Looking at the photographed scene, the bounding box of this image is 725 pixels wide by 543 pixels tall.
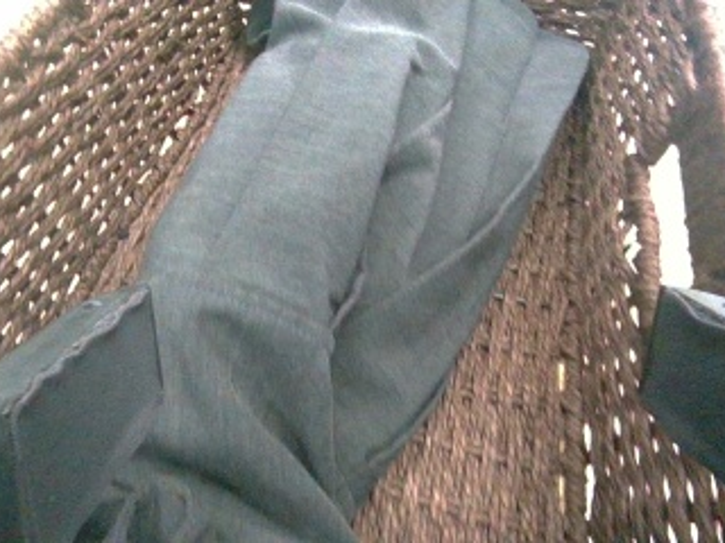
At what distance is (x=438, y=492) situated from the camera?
21.5 centimetres

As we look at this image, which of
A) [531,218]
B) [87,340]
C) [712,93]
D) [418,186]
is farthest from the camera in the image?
[531,218]

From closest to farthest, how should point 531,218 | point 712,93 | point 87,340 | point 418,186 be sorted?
point 87,340 → point 712,93 → point 418,186 → point 531,218

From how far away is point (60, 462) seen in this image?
6.1cm

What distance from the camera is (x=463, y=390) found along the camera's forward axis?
0.782 ft

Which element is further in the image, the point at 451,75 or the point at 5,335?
the point at 451,75

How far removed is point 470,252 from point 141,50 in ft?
0.686

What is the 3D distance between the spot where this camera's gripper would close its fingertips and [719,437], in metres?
0.063

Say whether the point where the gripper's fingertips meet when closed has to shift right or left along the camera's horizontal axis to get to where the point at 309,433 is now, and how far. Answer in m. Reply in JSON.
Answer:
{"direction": "left", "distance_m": 0.026}

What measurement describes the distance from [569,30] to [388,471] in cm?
29.8

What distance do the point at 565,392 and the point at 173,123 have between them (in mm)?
274

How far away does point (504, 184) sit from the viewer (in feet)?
0.890

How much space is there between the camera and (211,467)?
161 mm

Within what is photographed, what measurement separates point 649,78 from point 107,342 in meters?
0.269

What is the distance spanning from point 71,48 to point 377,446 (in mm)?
227

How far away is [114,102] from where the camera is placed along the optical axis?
25.5 centimetres

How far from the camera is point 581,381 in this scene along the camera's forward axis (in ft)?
0.793

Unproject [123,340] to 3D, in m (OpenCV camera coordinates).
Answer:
(-0.037, 0.011, 0.075)

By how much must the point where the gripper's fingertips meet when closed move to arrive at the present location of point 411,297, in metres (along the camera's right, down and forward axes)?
(0.016, 0.006, 0.120)

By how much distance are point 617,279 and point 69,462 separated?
0.231 metres

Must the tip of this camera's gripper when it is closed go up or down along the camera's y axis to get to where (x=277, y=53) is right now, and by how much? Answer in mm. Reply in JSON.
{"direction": "up", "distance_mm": 126}

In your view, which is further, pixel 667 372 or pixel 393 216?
pixel 393 216

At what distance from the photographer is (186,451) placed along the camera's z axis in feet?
0.528

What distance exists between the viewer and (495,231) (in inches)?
10.31

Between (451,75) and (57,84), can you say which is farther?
(451,75)

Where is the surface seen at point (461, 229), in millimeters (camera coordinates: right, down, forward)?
(50, -21, 253)

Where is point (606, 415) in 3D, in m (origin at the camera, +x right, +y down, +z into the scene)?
(0.106, 0.062, 0.214)
